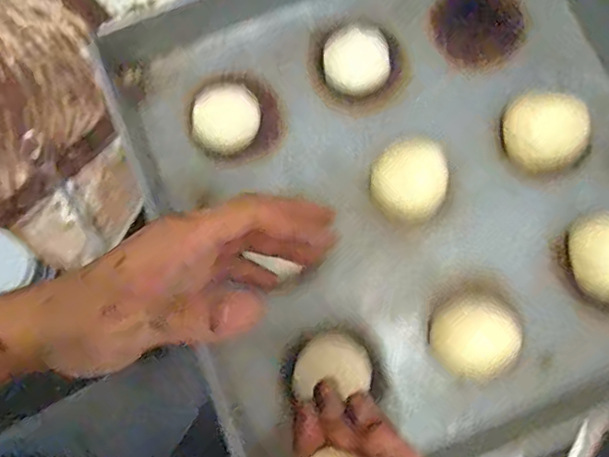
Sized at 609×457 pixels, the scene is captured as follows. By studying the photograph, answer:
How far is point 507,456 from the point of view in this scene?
1.547 feet

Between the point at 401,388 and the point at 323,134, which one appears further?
the point at 323,134

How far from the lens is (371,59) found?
45.4cm

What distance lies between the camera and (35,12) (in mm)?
699

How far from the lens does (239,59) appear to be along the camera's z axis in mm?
471

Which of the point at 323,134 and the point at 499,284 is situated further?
the point at 323,134

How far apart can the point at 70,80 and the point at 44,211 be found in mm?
170

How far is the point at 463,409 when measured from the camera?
41.4cm

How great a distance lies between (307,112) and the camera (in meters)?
0.474

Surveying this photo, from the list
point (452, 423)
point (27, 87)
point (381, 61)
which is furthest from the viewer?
point (27, 87)

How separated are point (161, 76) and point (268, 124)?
11.1 centimetres

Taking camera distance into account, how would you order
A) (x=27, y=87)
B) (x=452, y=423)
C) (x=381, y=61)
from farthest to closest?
(x=27, y=87) → (x=381, y=61) → (x=452, y=423)

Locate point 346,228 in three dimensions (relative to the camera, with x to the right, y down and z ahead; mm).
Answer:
(36, 0, 456)

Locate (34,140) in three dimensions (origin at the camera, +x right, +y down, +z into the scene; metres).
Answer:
(-0.293, -0.096, 0.574)

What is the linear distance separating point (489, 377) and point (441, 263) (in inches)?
3.80

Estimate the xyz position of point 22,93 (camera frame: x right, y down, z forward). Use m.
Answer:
(-0.363, -0.174, 0.681)

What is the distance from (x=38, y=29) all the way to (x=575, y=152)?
2.165ft

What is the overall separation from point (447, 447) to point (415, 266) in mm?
144

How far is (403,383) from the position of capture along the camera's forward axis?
42.1 centimetres

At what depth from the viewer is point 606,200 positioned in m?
0.436

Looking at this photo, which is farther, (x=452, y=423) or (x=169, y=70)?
(x=169, y=70)

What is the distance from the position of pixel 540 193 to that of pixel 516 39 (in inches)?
5.63

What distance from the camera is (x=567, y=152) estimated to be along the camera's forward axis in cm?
44.6
